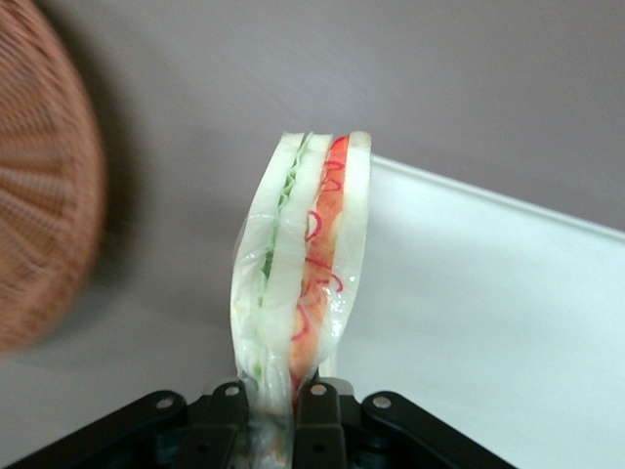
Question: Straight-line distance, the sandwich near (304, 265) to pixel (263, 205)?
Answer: In the real scene, the sandwich near (304, 265) and pixel (263, 205) are separated by 1.2 inches, point to point.

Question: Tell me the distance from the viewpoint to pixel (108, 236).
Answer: The estimated depth of pixel (108, 236) from the camera is 11.6 inches.

